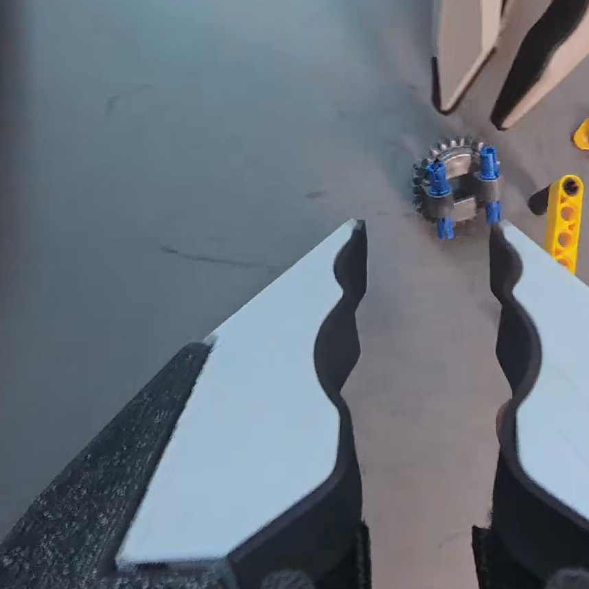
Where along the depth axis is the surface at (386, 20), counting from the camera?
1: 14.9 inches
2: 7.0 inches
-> 2: 7.0 inches
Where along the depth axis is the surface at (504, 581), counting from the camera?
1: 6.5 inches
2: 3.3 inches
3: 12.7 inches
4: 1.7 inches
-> 1: 6.5 inches
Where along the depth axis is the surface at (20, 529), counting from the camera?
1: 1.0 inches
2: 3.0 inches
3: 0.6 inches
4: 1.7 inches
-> 2: 3.0 inches
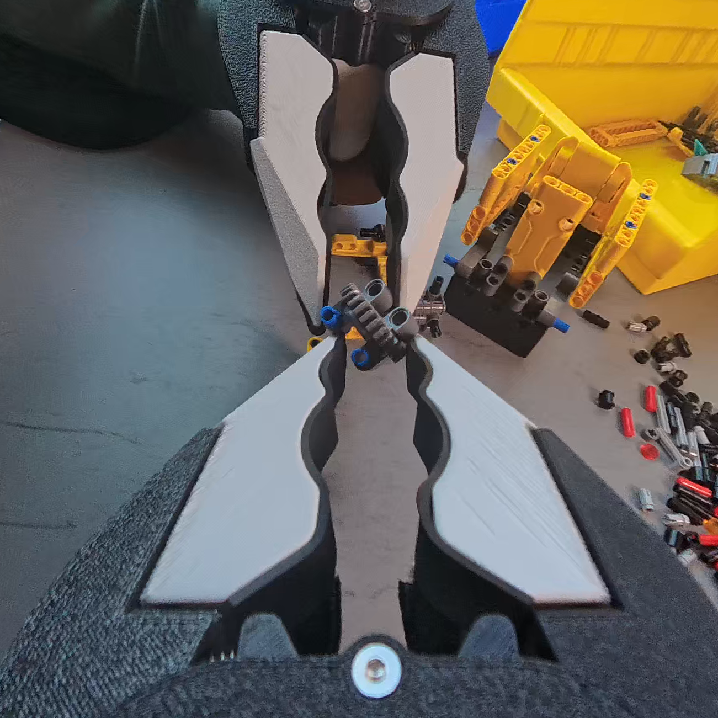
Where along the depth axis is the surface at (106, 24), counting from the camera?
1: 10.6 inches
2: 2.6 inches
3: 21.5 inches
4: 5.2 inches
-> 1: 10.6 inches
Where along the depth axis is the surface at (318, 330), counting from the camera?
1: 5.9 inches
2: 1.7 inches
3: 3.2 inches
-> 1: 5.9 inches
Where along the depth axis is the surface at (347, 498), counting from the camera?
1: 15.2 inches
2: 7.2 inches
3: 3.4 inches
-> 2: 7.2 inches
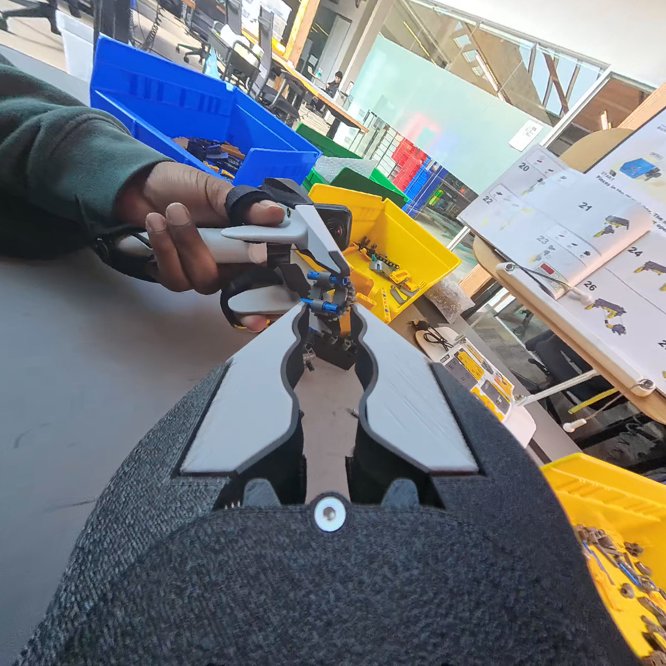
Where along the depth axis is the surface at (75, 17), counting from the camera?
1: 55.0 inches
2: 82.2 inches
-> 2: 82.2 inches
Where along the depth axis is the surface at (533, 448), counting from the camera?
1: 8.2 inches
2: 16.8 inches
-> 2: 16.8 inches
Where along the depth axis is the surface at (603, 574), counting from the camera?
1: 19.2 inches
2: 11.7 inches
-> 2: 11.7 inches
